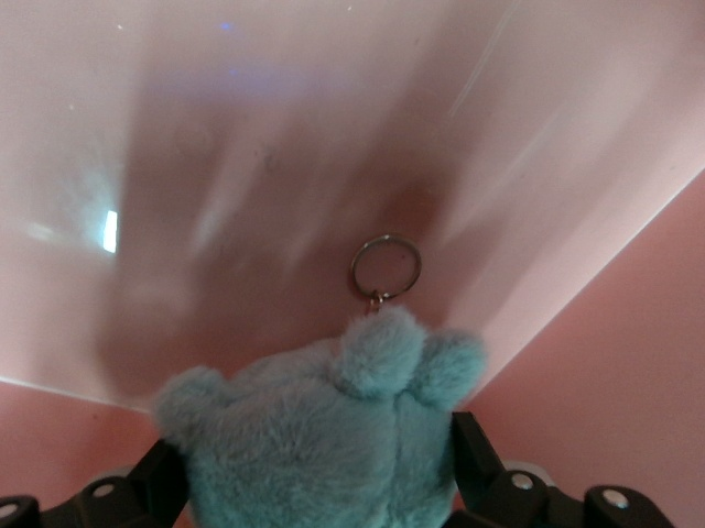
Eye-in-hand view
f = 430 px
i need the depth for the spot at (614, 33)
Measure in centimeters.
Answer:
Roughly 11.6 cm
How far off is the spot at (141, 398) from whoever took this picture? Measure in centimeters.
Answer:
Roughly 15.9 cm
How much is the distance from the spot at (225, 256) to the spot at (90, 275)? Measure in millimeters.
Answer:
Roughly 40 mm
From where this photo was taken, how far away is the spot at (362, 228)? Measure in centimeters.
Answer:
Roughly 13.6 cm
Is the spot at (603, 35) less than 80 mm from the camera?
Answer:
Nope
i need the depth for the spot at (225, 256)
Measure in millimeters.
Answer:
Roughly 133 mm
